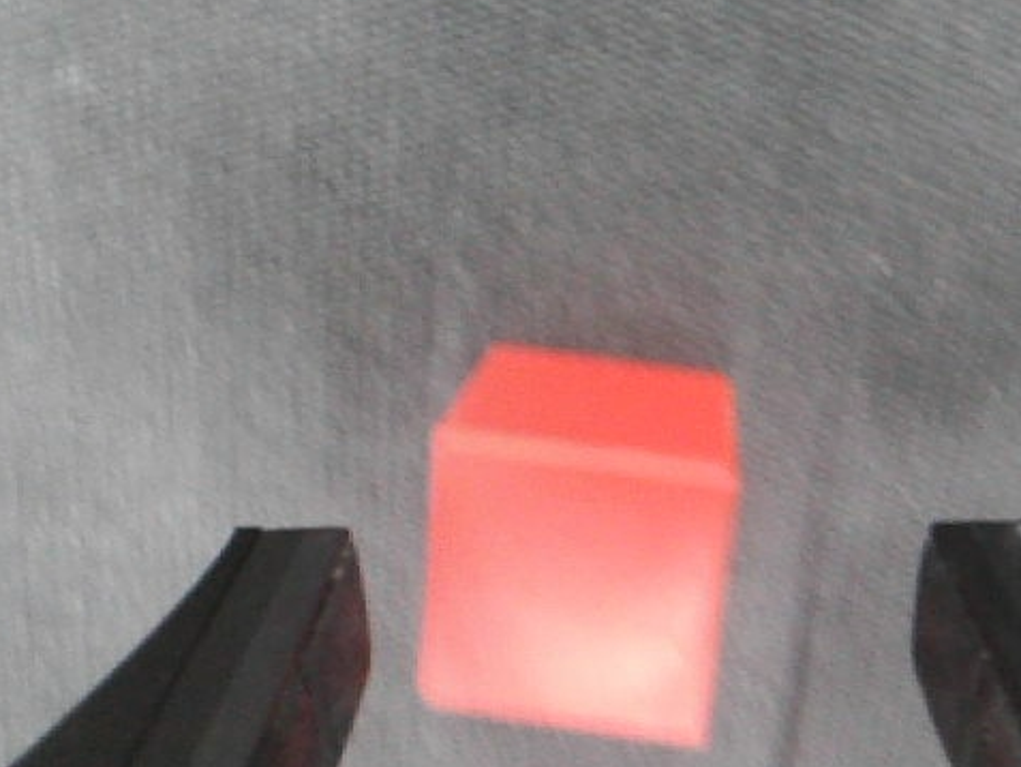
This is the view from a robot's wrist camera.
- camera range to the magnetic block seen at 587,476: 11.2 cm
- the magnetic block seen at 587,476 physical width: 3.2 cm
